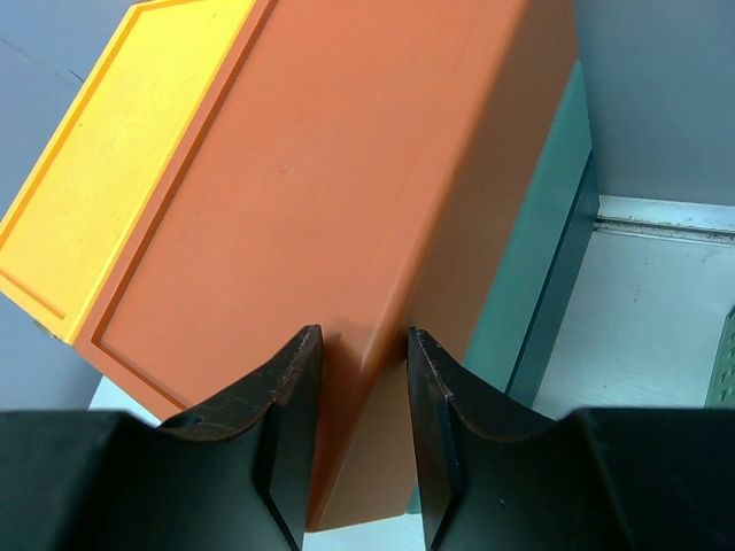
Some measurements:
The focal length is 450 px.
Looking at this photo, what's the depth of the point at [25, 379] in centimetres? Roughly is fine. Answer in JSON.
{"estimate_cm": 55}

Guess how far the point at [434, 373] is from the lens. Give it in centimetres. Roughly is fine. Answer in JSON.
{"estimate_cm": 10}

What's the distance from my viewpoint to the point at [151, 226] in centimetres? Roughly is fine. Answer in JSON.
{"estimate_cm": 22}

